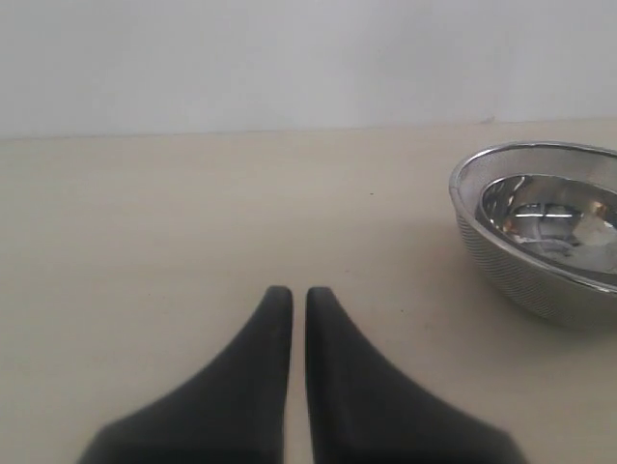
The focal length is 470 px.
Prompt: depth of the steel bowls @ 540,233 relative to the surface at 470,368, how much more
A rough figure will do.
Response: 92 mm

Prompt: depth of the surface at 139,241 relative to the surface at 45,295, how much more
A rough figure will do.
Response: 64 mm

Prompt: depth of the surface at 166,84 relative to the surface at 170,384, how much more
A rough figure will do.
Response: 295 mm

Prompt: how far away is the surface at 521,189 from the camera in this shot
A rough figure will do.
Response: 446 mm

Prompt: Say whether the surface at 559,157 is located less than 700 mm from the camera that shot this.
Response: Yes

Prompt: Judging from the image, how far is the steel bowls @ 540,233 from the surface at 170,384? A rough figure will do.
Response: 331 mm

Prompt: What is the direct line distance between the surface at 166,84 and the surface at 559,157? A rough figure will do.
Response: 471 mm

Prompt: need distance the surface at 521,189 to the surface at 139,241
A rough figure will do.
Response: 363 mm

